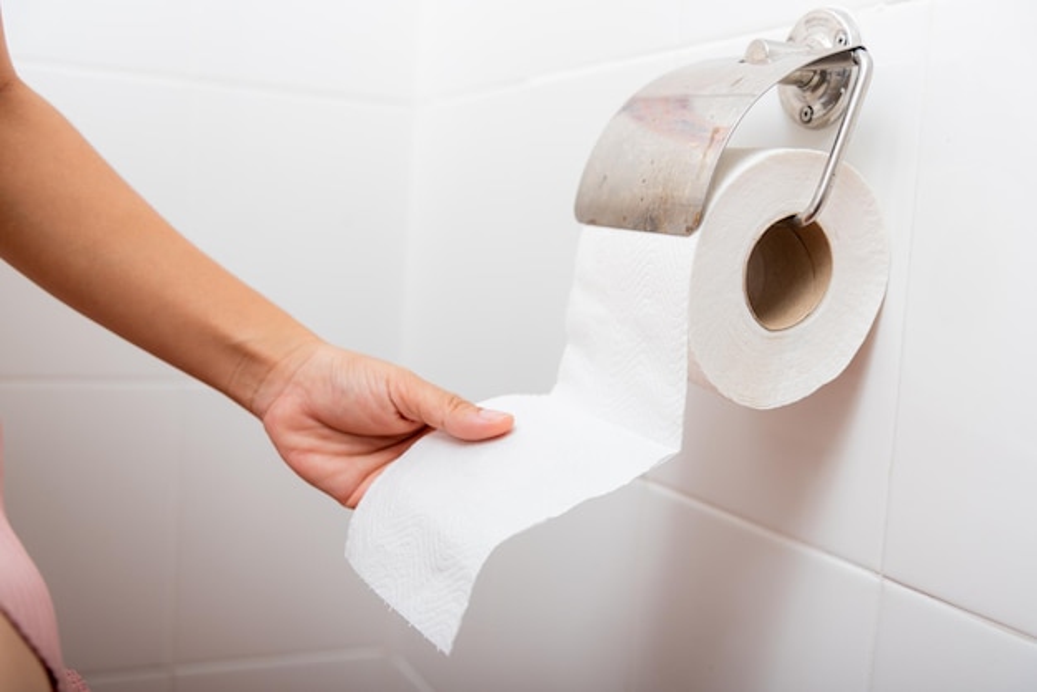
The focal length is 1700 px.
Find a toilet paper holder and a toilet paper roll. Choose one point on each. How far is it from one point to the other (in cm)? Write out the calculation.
Toilet paper holder: pixel (708, 115), depth ≈ 68.2 cm
Toilet paper roll: pixel (635, 373), depth ≈ 70.1 cm
Difference across the image ≈ 10.8 cm
Depth difference = 70.1 − 68.2 = 1.9 cm
Distance = √(difference across the image² + depth difference²) = √(10.8² + 1.9²) = 11.0 cm
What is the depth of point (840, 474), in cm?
73.8
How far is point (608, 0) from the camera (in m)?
0.880
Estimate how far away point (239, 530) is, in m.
1.043
